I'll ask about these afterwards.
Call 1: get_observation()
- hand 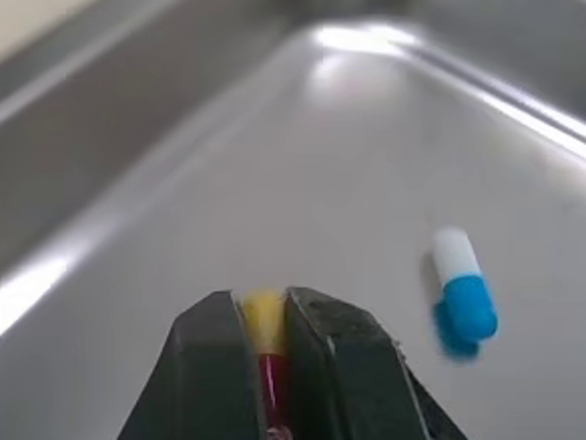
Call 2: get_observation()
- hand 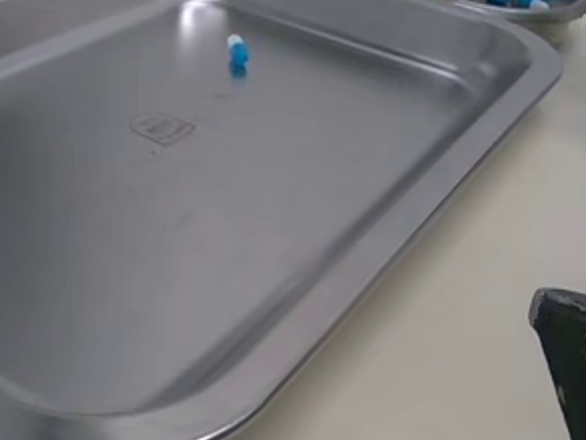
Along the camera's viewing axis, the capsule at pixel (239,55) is 0.347 m out.
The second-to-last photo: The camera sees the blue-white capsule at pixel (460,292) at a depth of 0.144 m.
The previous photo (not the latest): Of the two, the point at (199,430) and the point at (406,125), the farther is the point at (406,125).
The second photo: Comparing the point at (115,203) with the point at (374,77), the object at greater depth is the point at (374,77).
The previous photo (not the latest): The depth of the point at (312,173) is 0.165 m.
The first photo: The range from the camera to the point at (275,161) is 0.165 m.
